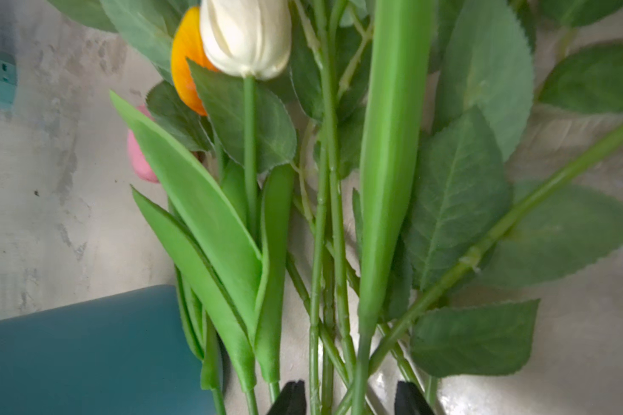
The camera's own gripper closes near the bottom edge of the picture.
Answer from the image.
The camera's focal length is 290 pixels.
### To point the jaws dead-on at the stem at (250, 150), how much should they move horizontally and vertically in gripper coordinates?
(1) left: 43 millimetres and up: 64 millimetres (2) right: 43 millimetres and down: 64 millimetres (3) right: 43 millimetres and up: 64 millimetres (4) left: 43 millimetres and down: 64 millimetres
1

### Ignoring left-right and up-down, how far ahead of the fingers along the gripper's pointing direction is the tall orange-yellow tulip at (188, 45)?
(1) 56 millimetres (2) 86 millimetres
2

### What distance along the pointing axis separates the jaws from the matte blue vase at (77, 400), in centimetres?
1.7 centimetres.

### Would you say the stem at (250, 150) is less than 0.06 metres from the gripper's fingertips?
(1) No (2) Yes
1

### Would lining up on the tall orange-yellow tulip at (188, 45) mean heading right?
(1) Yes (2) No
2

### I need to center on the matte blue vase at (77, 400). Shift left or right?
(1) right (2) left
2

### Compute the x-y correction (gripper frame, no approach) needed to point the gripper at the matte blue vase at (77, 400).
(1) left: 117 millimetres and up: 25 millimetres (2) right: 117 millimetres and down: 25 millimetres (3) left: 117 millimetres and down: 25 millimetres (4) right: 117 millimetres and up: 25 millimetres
3

